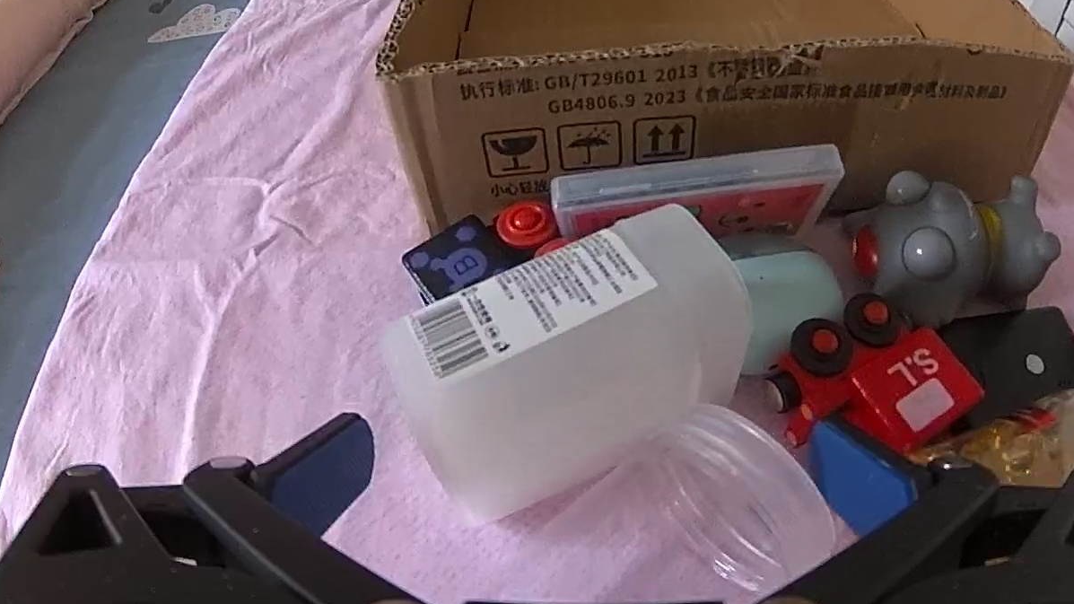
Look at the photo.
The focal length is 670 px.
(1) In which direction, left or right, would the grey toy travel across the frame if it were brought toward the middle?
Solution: Left.
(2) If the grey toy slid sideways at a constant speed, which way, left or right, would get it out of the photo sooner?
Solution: Right.
